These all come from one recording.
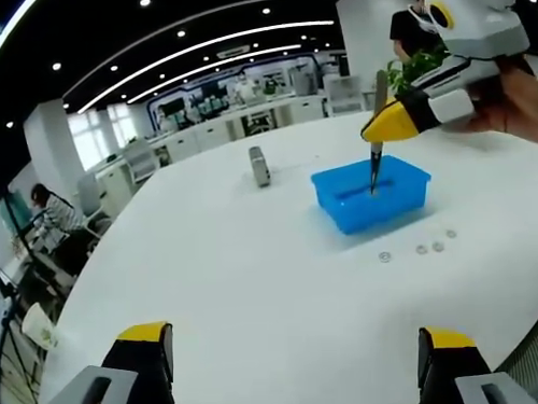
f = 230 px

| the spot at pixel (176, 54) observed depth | 150.1 in |
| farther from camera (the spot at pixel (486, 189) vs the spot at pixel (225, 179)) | the spot at pixel (225, 179) |
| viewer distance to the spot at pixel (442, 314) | 6.1 in |
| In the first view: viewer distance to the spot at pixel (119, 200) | 108.0 in |
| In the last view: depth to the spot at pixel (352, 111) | 102.6 in |
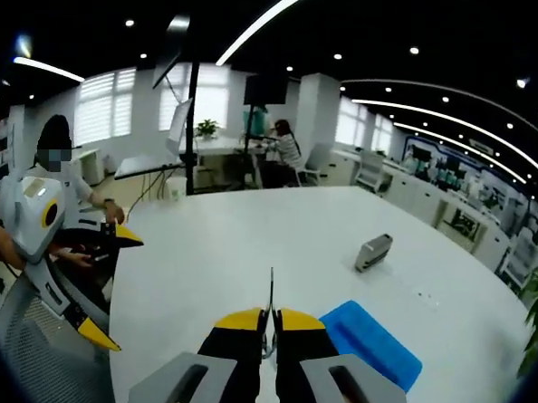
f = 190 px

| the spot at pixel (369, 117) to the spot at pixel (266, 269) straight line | 253.1 in |
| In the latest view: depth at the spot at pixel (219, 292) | 11.7 in |
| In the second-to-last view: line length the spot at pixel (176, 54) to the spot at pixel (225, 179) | 189.9 in |
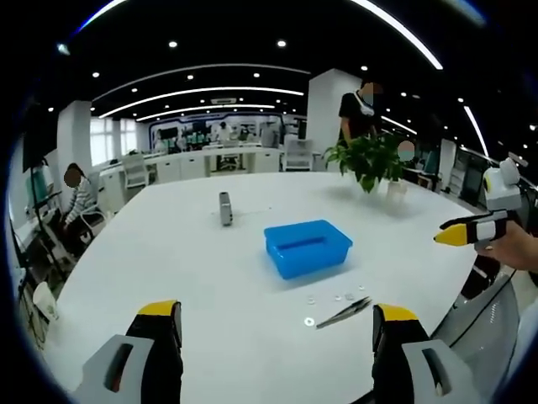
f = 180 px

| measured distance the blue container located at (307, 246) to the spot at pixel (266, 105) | 230.1 in |
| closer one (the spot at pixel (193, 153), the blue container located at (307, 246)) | the blue container located at (307, 246) |
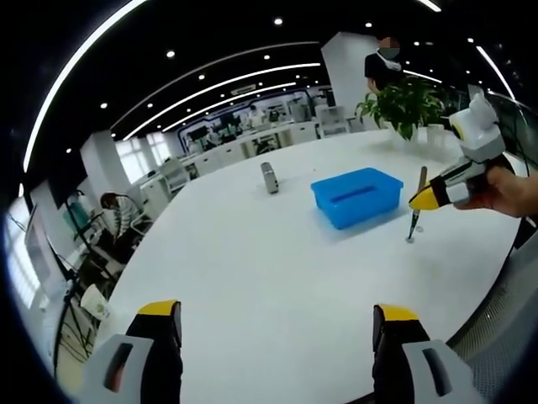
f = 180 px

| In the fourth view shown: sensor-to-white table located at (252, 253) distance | 12.6 in |
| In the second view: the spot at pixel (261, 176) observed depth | 95.8 in |
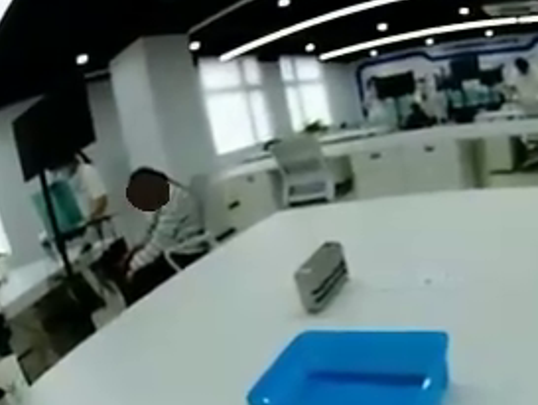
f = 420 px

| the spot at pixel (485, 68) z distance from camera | 196.5 in |
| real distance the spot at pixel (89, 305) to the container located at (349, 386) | 88.1 in |
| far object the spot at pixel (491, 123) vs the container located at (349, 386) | the spot at pixel (491, 123) |
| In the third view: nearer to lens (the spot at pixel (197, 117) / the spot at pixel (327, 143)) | the spot at pixel (327, 143) |
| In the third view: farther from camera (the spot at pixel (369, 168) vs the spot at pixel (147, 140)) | the spot at pixel (147, 140) |
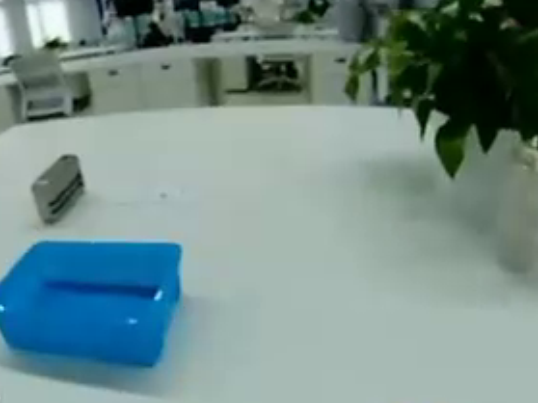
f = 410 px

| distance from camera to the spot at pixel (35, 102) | 107.1 in |
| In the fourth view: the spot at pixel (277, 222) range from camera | 15.1 in |
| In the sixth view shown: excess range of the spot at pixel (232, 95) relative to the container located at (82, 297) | 164.7 in |
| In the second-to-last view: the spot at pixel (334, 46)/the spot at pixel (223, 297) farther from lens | the spot at pixel (334, 46) |
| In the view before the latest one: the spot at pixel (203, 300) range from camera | 31.2 in |
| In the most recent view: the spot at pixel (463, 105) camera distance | 18.1 in |
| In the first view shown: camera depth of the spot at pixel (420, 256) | 8.9 in |
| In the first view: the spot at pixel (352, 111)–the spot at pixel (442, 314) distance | 114.2 in |
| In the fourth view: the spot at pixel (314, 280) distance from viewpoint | 9.4 in |
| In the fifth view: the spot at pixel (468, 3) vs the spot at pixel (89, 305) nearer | the spot at pixel (89, 305) |
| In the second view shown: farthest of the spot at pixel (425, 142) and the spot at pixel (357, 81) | the spot at pixel (425, 142) |
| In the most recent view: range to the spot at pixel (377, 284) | 16.5 in |
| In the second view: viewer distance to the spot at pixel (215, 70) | 141.2 in |
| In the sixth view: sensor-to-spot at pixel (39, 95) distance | 106.3 in |
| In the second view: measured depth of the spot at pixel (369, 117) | 202.1 in |
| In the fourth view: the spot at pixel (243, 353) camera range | 6.5 in |
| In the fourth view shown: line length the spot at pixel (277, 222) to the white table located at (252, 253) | 3.7 in |
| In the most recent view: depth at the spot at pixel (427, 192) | 24.5 in |
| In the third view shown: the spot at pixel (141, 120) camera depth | 155.1 in |
